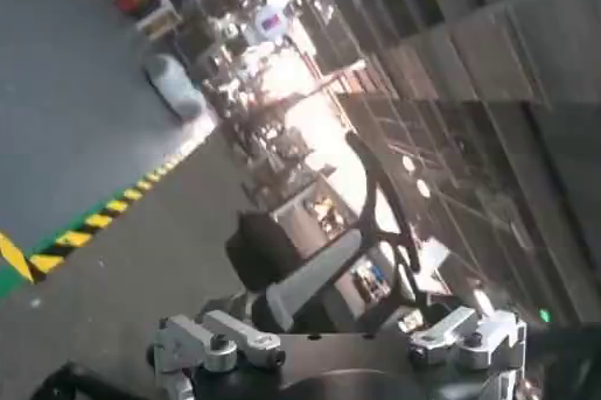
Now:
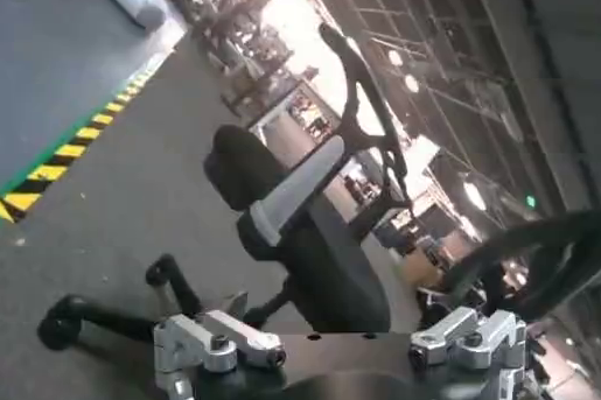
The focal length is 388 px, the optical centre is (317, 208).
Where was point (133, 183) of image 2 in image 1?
[149, 258]
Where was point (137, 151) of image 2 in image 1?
[157, 227]
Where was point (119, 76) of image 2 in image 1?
[153, 158]
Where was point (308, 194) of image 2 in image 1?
[323, 282]
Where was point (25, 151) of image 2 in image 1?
[57, 216]
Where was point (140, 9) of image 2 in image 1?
[180, 101]
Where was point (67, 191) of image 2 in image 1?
[88, 259]
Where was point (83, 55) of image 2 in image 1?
[125, 137]
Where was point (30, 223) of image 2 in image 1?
[48, 286]
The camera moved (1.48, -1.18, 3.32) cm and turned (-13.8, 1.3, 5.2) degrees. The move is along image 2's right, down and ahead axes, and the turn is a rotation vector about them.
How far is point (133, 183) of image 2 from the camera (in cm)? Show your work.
Same point in image 1: (149, 258)
Lens distortion: small
Corrected for the turn = (149, 258) rotated by (13.8, -1.3, -5.2) degrees = (141, 180)
Shift in x = 141 − 133 = 8 px, too small to triangulate
Estimated depth ≈ 142.7 cm
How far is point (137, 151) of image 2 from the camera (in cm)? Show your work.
Same point in image 1: (157, 227)
Lens distortion: small
Corrected for the turn = (157, 227) rotated by (13.8, -1.3, -5.2) degrees = (143, 148)
Shift in x = 143 − 137 = 6 px, too small to triangulate
Estimated depth ≈ 164.6 cm
